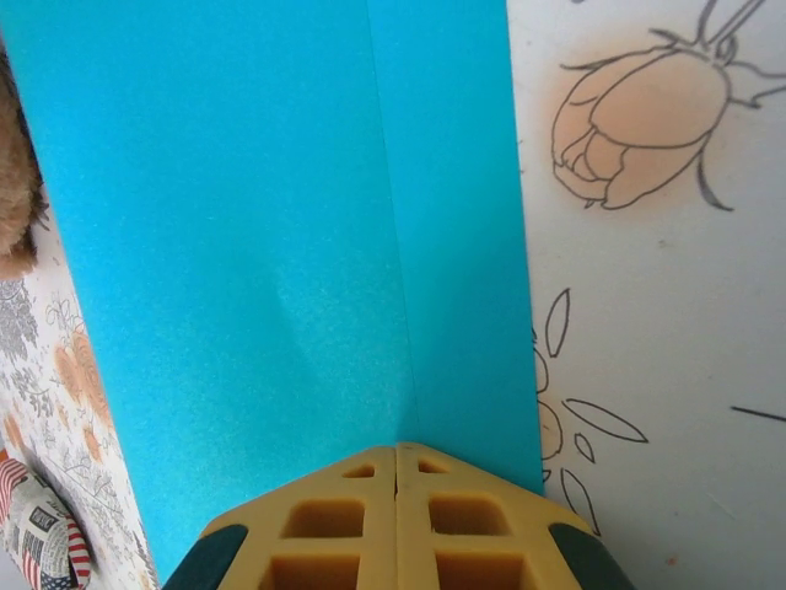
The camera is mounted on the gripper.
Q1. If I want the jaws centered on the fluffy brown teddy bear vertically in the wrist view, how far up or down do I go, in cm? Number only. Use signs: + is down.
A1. -3.1

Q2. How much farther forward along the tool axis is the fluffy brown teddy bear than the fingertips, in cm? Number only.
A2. 11.6

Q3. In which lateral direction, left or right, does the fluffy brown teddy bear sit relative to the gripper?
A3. left

